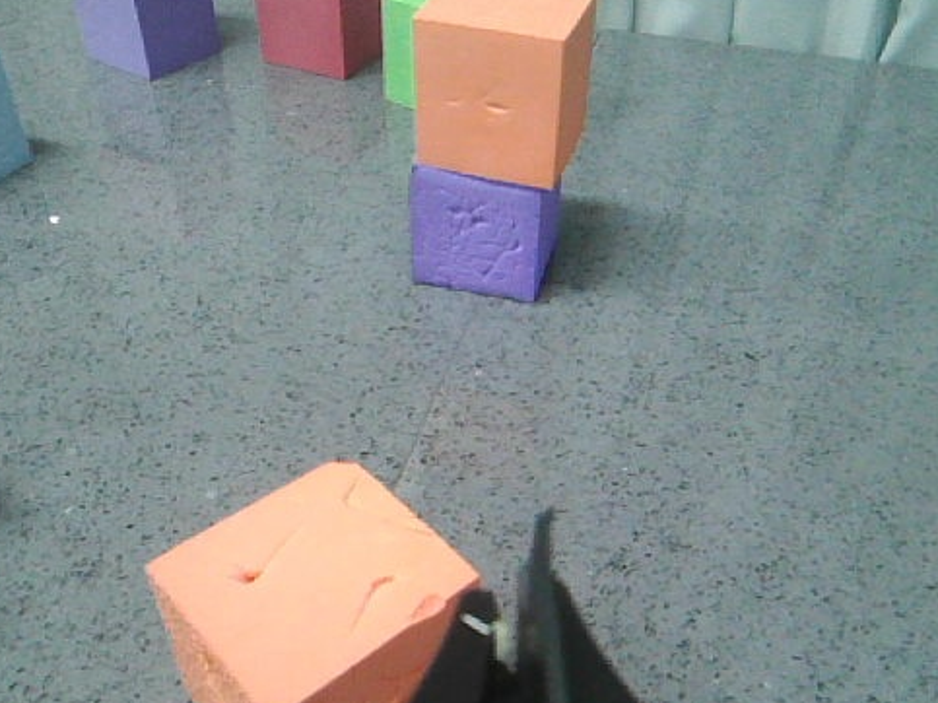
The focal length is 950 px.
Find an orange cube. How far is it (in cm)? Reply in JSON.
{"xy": [500, 43], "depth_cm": 36.4}
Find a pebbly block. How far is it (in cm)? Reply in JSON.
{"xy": [484, 232], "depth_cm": 41.9}
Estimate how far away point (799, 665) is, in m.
0.30
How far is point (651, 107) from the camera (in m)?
0.60
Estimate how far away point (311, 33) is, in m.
0.60
